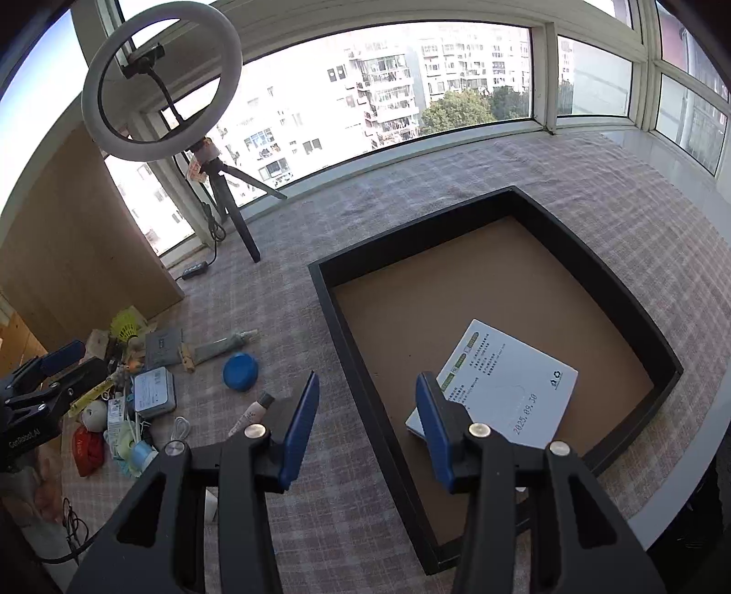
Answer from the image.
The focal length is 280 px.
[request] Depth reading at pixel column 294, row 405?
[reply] 8.9 cm
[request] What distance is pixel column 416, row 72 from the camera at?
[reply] 42.3 cm
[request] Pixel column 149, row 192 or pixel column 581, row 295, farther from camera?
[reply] pixel column 149, row 192
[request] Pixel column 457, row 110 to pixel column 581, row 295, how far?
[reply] 49.4 cm
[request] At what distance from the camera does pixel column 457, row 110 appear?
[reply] 50.7 cm
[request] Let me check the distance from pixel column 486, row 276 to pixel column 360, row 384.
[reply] 20.5 cm
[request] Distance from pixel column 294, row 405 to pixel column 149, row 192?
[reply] 59.5 cm
